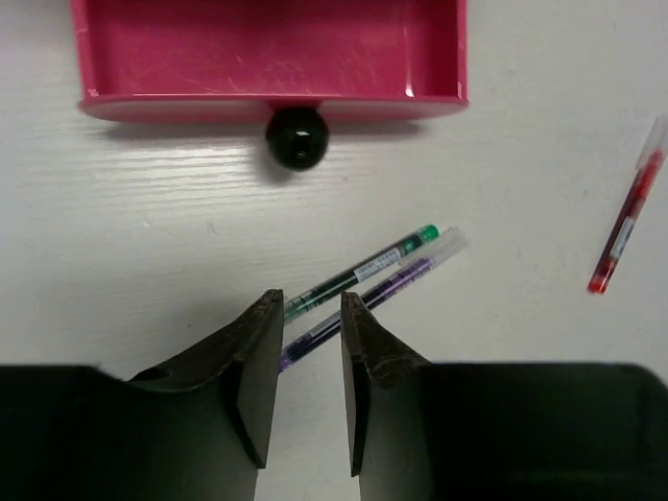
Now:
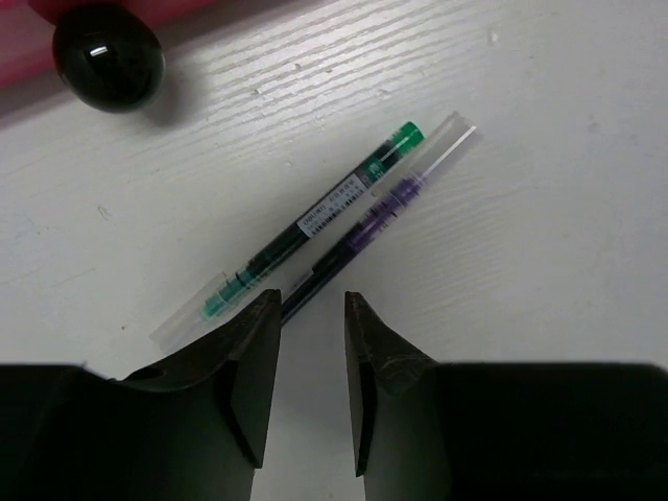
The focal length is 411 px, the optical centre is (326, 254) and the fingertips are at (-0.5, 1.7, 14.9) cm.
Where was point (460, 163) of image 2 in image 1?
[453, 256]
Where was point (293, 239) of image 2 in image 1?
[347, 281]
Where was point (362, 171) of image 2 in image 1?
[401, 247]
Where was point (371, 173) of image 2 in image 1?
[406, 250]
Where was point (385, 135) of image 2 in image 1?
[415, 228]
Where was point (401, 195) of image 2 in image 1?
[420, 268]
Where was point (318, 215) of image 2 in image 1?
[369, 269]
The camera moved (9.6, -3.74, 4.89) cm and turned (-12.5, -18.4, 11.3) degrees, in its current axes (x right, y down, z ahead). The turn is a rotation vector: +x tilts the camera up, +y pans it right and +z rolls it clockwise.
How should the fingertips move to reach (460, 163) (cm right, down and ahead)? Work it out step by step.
Match in image 1: (453, 256)
Lens distortion: small
Corrected for the turn = (453, 256) rotated by (12.5, 18.4, -11.3) degrees = (614, 111)
Shift in x = 614 − 460 = 154 px
Pixels from centre = 614 − 326 = 288 px
Depth = (focal length × move right − pixels from centre × move ahead) / shift = (411 × 9.6 − 288 × 4.89) / 154 = (3945.6 − 1408.32) / 154 = 2537.28 / 154 = 16.5 cm
Right of the camera = (x − centre x) × depth / focal length = (460 − 326) × 16.5 / 411 = 5.4 cm
Down from the camera = (y − centre y) × depth / focal length = (163 − 254) × 16.5 / 411 = -3.7 cm
From the fingertips = (right, down, depth) − fingertips = (5.4, -3.7, 16.5) − (-0.5, 1.7, 14.9) = (5.9, -5.4, 1.6) cm
Would closing now pinch that exact spot? no
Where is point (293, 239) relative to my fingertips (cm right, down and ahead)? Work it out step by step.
Match in image 1: (347, 281)
Lens distortion: small
Corrected for the turn = (347, 281) rotated by (12.5, 18.4, -11.3) degrees = (483, 170)
Shift in x = 483 − 293 = 190 px
Pixels from centre = 483 − 326 = 157 px
Depth = (focal length × move right − pixels from centre × move ahead) / shift = (411 × 9.6 − 157 × 4.89) / 190 = (3945.6 − 767.73) / 190 = 3177.87 / 190 = 16.7 cm
Right of the camera = (x − centre x) × depth / focal length = (293 − 326) × 16.7 / 411 = -1.3 cm
Down from the camera = (y − centre y) × depth / focal length = (239 − 254) × 16.7 / 411 = -0.6 cm
From the fingertips = (right, down, depth) − fingertips = (-1.3, -0.6, 16.7) − (-0.5, 1.7, 14.9) = (-0.8, -2.3, 1.8) cm
Would closing now pinch that exact spot? no
